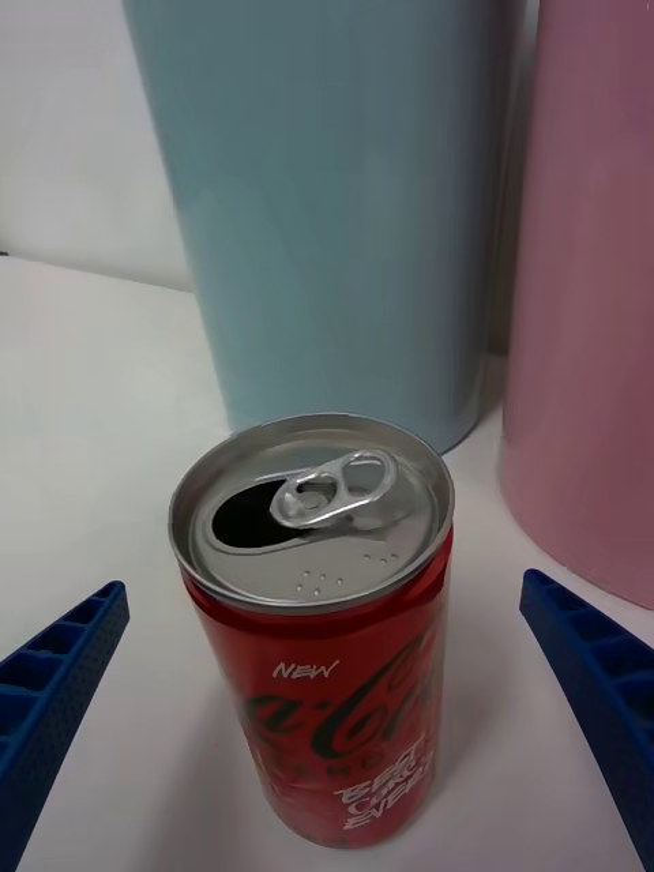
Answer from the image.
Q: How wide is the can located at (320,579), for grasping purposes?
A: 47 millimeters.
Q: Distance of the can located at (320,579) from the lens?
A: 84 millimeters.
